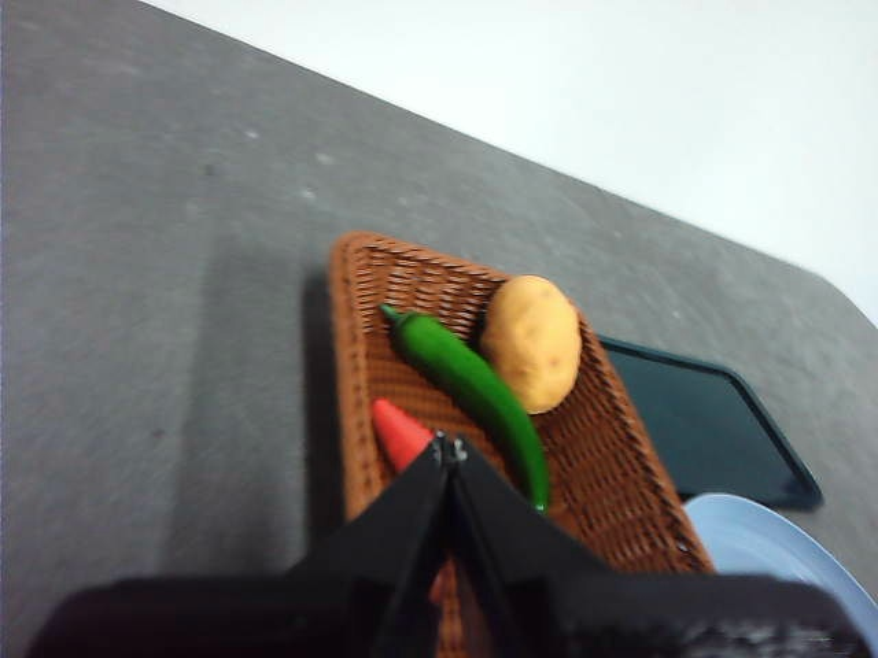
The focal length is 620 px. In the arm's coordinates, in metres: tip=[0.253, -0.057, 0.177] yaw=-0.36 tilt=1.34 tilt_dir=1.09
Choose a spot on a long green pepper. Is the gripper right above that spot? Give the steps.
Long green pepper: at (473, 391)
Spot straight below the gripper: below the picture
Offset right in the picture ≈ 0.082 m
Offset up in the picture ≈ 0.196 m
Picture right, in the arm's axes = (cos(yaw), sin(yaw)) = (cos(-0.36), sin(-0.36)) = (0.936, -0.352)
Picture up, in the arm's axes = (-sin(yaw), cos(yaw)) = (0.352, 0.936)
Move = offset right × picture right + offset up × picture up = 0.082 × (0.936, -0.352) + 0.196 × (0.352, 0.936) = (0.146, 0.155) m
Goal = tip + move = (0.253, -0.057) + (0.146, 0.155) = (0.399, 0.098) m
Length of the move = √(0.146² + 0.155²) = 0.213 m
Lined up (within 0.02 m)? 0.213 ≥ 0.02, so no
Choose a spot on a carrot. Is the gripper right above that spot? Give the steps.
Carrot: at (399, 432)
Spot straight below the gripper: below the picture
Offset right in the picture ≈ 0.039 m
Offset up in the picture ≈ 0.144 m
Picture right, in the arm's axes = (cos(yaw), sin(yaw)) = (cos(-0.36), sin(-0.36)) = (0.936, -0.352)
Picture up, in the arm's axes = (-sin(yaw), cos(yaw)) = (0.352, 0.936)
Move = offset right × picture right + offset up × picture up = 0.039 × (0.936, -0.352) + 0.144 × (0.352, 0.936) = (0.087, 0.121) m
Goal = tip + move = (0.253, -0.057) + (0.087, 0.121) = (0.340, 0.064) m
Length of the move = √(0.087² + 0.121²) = 0.149 m
Lined up (within 0.02 m)? 0.149 ≥ 0.02, so no
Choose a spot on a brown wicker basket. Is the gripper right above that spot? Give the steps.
Brown wicker basket: at (360, 344)
Spot straight below the gripper: below the picture
Offset right in the picture ≈ 0.001 m
Offset up in the picture ≈ 0.160 m
Picture right, in the arm's axes = (cos(yaw), sin(yaw)) = (cos(-0.36), sin(-0.36)) = (0.936, -0.352)
Picture up, in the arm's axes = (-sin(yaw), cos(yaw)) = (0.352, 0.936)
Move = offset right × picture right + offset up × picture up = 0.001 × (0.936, -0.352) + 0.160 × (0.352, 0.936) = (0.057, 0.149) m
Goal = tip + move = (0.253, -0.057) + (0.057, 0.149) = (0.310, 0.092) m
Length of the move = √(0.057² + 0.149²) = 0.160 m
Lined up (within 0.02 m)? 0.160 ≥ 0.02, so no
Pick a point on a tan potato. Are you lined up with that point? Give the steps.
Tan potato: at (534, 344)
Spot straight below the gripper: below the picture
Offset right in the picture ≈ 0.108 m
Offset up in the picture ≈ 0.217 m
Picture right, in the arm's axes = (cos(yaw), sin(yaw)) = (cos(-0.36), sin(-0.36)) = (0.936, -0.352)
Picture up, in the arm's axes = (-sin(yaw), cos(yaw)) = (0.352, 0.936)
Move = offset right × picture right + offset up × picture up = 0.108 × (0.936, -0.352) + 0.217 × (0.352, 0.936) = (0.177, 0.165) m
Goal = tip + move = (0.253, -0.057) + (0.177, 0.165) = (0.430, 0.108) m
Length of the move = √(0.177² + 0.165²) = 0.242 m
Lined up (within 0.02 m)? 0.242 ≥ 0.02, so no
